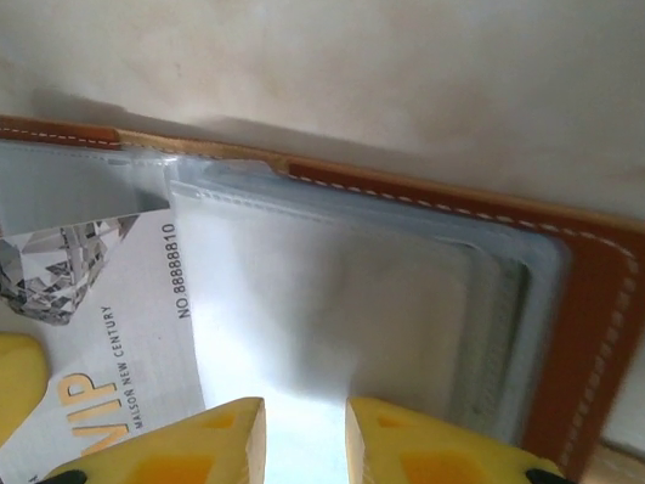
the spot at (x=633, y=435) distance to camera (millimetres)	81
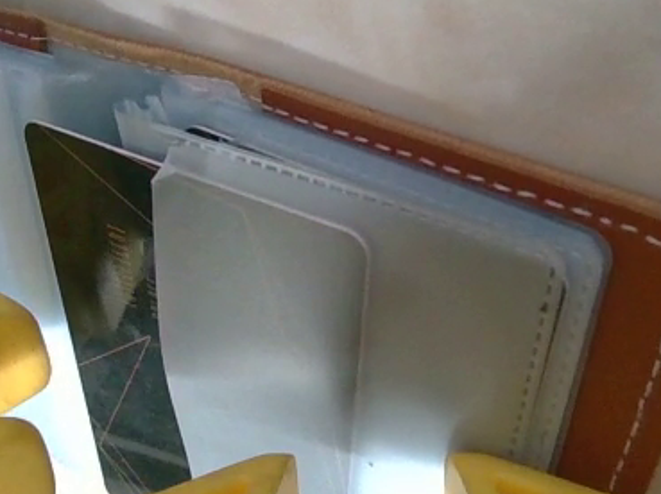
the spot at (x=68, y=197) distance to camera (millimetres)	105
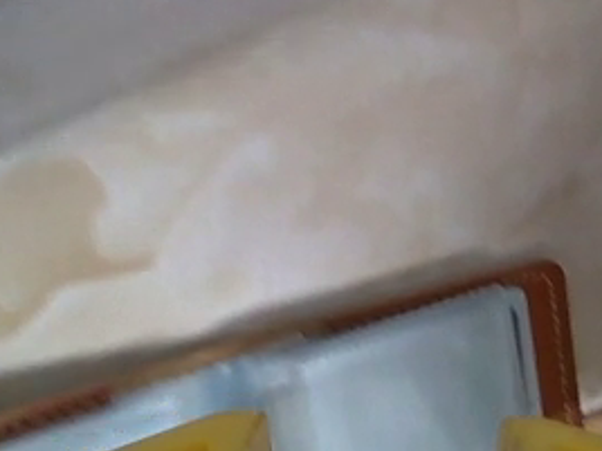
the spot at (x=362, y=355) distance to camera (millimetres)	175
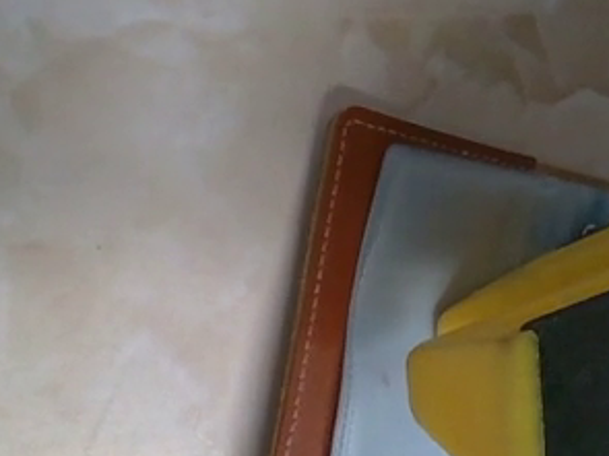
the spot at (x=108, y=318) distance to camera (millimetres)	157
